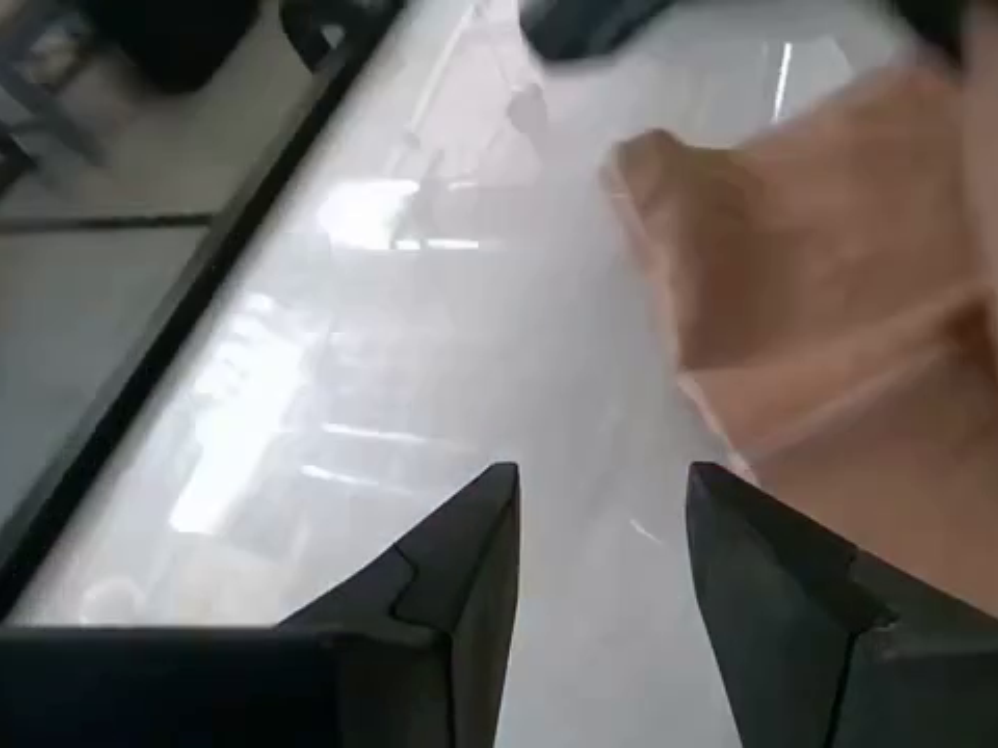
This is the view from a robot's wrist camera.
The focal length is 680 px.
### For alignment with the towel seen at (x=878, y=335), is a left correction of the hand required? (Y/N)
N.

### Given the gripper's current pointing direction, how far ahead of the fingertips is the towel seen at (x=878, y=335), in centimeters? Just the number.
12.3

